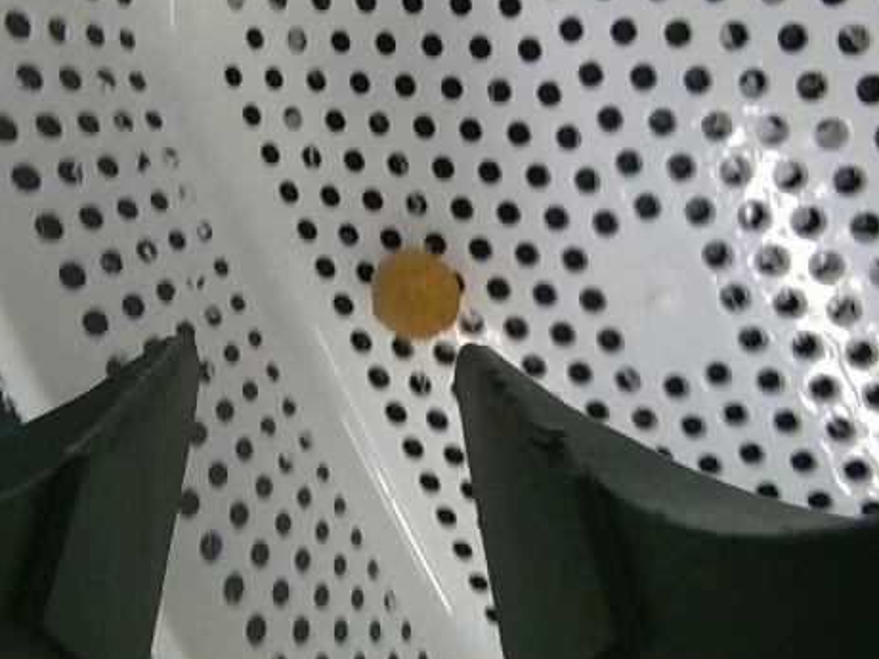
> Is the small orange ball to the gripper's left or to its right?
right
> Is the white basket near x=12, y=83 to the gripper's left or to its right?
left
> How much approach distance remains between the fingertips and the small orange ball? (Unit: cm)
3.4
